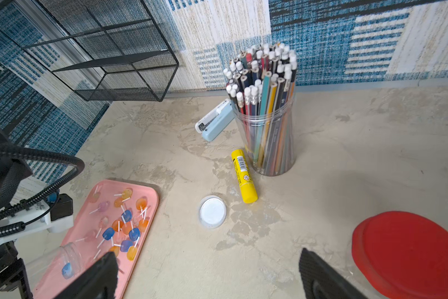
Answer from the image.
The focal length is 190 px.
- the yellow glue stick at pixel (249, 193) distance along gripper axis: 201 millimeters
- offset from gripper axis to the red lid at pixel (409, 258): Right: 169 millimeters; down: 54 millimeters
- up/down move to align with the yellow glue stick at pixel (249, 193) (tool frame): Down: 107 millimeters
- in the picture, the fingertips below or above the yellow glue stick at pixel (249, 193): Below
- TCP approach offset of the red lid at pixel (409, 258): 46 millimeters
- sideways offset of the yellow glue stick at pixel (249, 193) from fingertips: Right: 66 millimeters
